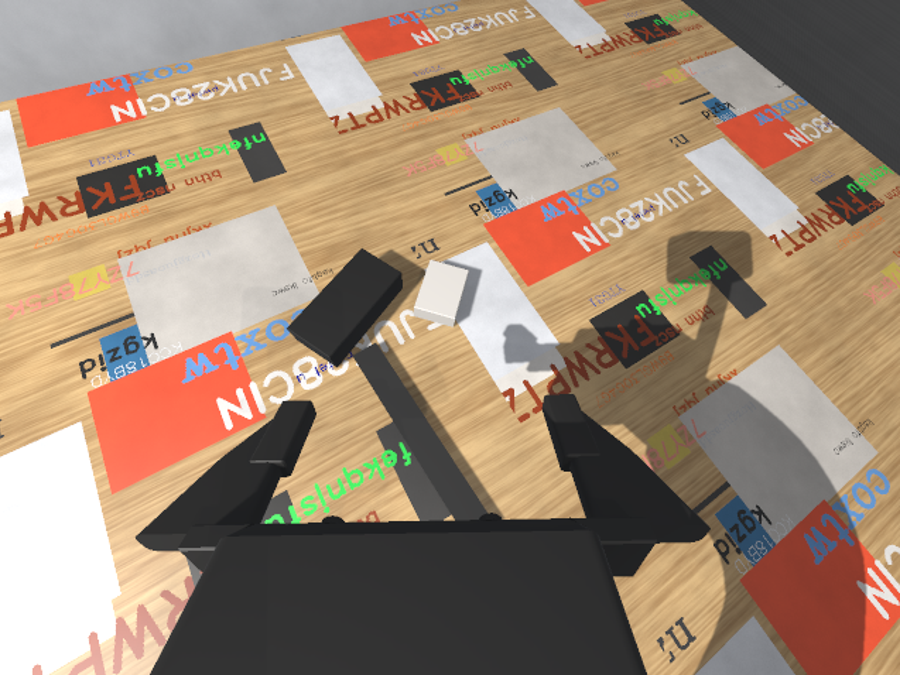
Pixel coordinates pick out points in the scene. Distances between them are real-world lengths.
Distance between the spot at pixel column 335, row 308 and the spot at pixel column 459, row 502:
172 mm
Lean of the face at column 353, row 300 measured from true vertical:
90°
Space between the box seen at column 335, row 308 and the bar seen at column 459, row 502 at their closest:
6 mm
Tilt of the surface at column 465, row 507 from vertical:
90°
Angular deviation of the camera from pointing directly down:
22°
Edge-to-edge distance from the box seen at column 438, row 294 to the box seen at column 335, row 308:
18 mm
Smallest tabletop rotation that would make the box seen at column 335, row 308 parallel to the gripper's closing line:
56°
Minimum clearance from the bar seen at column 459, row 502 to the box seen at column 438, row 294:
41 mm
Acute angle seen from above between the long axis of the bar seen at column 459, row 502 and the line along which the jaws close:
56°
